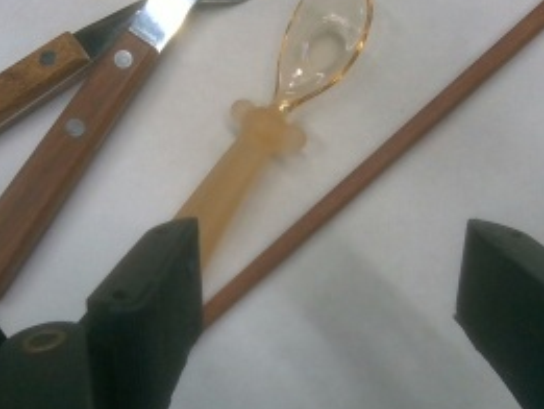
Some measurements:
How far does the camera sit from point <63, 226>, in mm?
The camera is 151mm from point <63, 226>.
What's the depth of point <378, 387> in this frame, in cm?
About 13.5cm from the camera.
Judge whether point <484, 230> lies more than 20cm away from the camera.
No
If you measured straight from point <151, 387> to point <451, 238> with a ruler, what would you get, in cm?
Approximately 10.8cm.
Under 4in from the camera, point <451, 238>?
No
